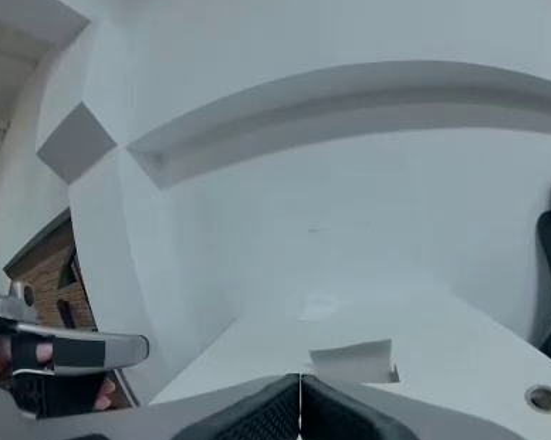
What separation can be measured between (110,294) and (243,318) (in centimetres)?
53.6

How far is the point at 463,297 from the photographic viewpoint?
0.52m

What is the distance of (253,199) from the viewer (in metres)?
0.76

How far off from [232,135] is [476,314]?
95.6 centimetres

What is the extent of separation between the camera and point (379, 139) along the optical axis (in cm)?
64.3

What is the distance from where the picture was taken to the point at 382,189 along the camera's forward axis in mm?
632

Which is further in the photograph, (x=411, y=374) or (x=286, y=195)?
(x=286, y=195)

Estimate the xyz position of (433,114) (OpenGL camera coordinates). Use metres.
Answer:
(0.506, 0.382, -0.593)

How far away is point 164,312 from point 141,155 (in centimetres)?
61.0

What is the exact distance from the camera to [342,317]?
583mm

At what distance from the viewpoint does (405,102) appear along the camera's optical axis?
62.3 cm

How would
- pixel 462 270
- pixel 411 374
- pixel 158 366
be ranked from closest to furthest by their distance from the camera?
pixel 411 374 → pixel 462 270 → pixel 158 366

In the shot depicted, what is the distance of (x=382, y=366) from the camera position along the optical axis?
0.995 feet

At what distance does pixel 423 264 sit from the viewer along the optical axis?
0.58 meters

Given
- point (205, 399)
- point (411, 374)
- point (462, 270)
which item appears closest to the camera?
point (205, 399)

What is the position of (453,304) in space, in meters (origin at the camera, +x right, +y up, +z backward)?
(0.520, -0.227, -0.463)

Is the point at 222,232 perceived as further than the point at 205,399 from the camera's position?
Yes

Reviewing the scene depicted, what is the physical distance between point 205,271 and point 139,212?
0.33 metres

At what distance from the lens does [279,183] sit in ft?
2.40

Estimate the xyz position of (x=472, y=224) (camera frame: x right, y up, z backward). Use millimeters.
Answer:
(632, 15, -534)

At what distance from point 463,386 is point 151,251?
951 mm

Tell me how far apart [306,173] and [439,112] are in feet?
1.66

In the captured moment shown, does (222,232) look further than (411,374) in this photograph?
Yes
